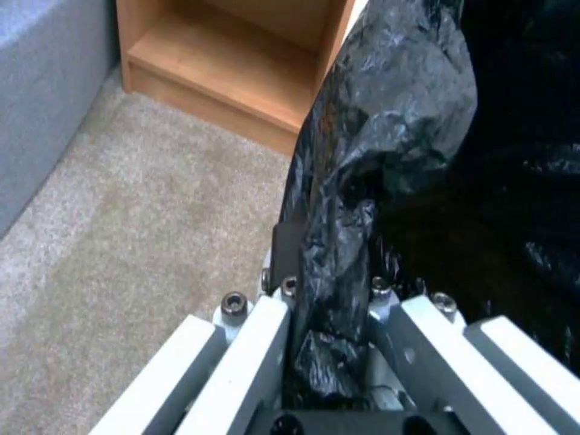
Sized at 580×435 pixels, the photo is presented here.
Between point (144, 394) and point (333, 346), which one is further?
point (333, 346)

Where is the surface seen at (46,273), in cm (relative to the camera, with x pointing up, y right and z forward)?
(-5.5, -32.1, 38.4)

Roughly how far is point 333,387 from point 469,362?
37 mm

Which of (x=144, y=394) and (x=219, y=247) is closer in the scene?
(x=144, y=394)

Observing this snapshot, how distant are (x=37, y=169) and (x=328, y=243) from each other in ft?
1.660

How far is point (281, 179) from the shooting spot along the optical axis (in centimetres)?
61.0

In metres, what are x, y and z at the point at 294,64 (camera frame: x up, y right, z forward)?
(0.283, 0.009, 0.735)

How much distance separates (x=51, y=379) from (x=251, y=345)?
37.7 cm

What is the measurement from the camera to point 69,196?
449 mm

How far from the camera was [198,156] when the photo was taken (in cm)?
57.7

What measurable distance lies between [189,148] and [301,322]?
541 mm

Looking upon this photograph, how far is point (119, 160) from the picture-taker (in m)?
0.513

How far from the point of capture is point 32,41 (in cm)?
37.3

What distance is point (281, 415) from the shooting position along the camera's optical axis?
0.210 ft

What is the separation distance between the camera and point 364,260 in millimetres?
93

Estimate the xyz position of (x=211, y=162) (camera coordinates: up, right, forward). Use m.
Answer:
(0.079, -0.155, 0.578)

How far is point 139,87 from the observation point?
0.611 meters

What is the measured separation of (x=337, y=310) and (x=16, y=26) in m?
0.473

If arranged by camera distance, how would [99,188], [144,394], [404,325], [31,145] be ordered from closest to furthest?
[144,394] → [404,325] → [31,145] → [99,188]

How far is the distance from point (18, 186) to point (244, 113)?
37.3cm

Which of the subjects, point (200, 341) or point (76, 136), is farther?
point (76, 136)

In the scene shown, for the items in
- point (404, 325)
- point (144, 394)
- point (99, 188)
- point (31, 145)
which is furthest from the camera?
point (99, 188)

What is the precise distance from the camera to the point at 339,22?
508 mm
